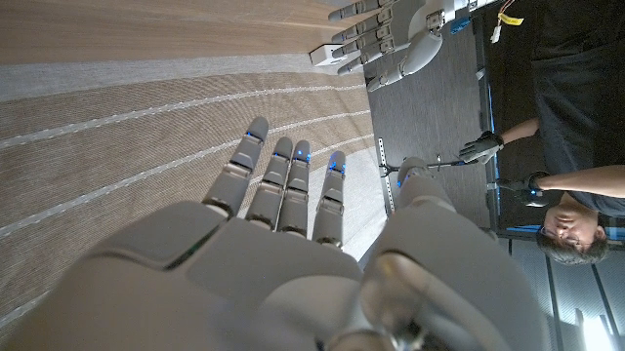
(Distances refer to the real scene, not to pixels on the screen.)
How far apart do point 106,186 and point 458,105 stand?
8.947ft

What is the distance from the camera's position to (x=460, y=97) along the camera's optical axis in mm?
2185

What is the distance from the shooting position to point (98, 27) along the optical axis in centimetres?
31.7

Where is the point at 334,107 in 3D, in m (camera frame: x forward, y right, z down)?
(0.894, 0.108, -0.280)

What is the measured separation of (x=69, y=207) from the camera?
34.8cm

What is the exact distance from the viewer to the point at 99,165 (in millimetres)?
376

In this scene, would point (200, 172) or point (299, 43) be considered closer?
point (200, 172)

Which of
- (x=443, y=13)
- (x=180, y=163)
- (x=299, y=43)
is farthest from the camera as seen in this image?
(x=299, y=43)

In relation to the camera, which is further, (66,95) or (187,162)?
(187,162)

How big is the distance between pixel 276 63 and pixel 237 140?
28.6 cm

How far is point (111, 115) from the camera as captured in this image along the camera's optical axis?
0.39 m

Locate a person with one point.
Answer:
(547, 185)

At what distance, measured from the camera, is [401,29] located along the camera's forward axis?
0.35m

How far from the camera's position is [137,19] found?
333 millimetres

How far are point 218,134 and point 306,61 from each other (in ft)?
1.45

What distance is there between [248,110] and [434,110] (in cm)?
232.3

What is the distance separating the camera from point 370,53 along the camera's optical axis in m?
0.40

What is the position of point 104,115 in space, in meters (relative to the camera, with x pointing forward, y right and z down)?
(0.386, -0.364, -0.108)
